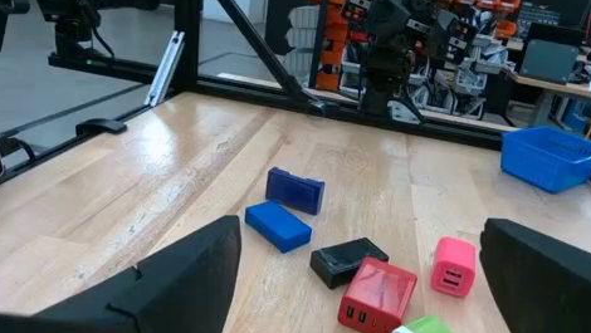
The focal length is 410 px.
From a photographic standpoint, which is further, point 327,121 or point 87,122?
point 327,121

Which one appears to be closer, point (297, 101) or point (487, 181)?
point (487, 181)

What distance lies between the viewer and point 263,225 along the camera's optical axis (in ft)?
1.260

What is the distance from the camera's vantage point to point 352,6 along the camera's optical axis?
1.775 feet

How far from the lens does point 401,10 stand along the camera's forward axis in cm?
48.3

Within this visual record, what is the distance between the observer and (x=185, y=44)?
0.747 metres

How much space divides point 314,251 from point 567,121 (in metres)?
2.870

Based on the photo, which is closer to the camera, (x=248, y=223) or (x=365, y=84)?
(x=248, y=223)

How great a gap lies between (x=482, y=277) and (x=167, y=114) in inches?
19.97

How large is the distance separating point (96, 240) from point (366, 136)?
0.447 metres

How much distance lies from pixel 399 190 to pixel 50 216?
379 millimetres

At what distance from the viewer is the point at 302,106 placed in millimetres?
742

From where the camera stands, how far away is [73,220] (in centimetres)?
38.1

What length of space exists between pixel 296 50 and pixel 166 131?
2.291m

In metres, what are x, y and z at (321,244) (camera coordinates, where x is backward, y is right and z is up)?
(-0.391, 0.025, -0.075)

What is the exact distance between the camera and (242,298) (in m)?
0.315

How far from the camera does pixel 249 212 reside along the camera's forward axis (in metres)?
0.397

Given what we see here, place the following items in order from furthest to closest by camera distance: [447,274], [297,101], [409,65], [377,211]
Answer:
[297,101], [409,65], [377,211], [447,274]

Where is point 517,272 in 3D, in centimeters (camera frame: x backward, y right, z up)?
(-8.5, 4.8, -2.3)

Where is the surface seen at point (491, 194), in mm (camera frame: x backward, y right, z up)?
(-533, 264, -37)

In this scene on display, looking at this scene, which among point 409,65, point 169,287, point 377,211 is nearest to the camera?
point 169,287

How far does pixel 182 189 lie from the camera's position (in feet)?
1.490

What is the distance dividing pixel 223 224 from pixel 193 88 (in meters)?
0.723
